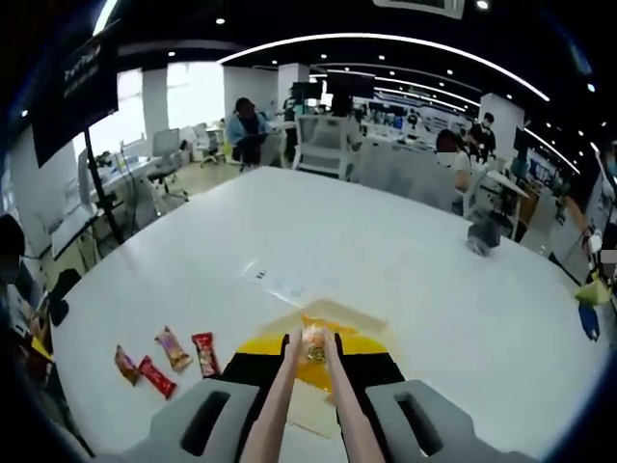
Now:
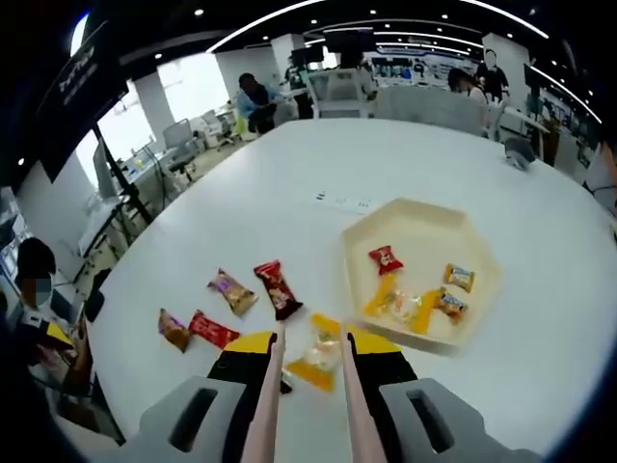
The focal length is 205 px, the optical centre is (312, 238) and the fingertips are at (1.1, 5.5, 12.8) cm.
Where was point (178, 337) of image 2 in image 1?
[130, 373]
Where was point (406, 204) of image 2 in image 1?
[330, 306]
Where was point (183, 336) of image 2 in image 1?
[134, 373]
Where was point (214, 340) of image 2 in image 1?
[157, 386]
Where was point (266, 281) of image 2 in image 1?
[199, 350]
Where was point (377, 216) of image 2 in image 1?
[299, 315]
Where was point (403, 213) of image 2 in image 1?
[326, 314]
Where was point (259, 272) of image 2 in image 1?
[195, 340]
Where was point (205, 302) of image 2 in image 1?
[153, 351]
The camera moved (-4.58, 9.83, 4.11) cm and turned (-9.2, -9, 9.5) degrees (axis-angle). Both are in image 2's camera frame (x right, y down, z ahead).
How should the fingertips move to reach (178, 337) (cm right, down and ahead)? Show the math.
Match in image 1: (130, 373)
Lens distortion: too large to triangulate
Estimated depth: about 20.5 cm
Right of the camera: about -17.6 cm
Down from the camera: about 13.0 cm
From the fingertips = (right, down, depth) - fingertips = (-17.6, 13.0, 20.5) - (1.1, 5.5, 12.8) = (-18.7, 7.5, 7.7) cm
Would the fingertips close on that exact spot? no
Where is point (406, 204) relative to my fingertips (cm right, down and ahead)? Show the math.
Match in image 1: (330, 306)
Lens distortion: too large to triangulate
Estimated depth: about 28.0 cm
Right of the camera: about 14.1 cm
Down from the camera: about -5.1 cm
From the fingertips = (right, down, depth) - fingertips = (14.1, -5.1, 28.0) - (1.1, 5.5, 12.8) = (13.0, -10.6, 15.2) cm
Would the fingertips close on that exact spot? no
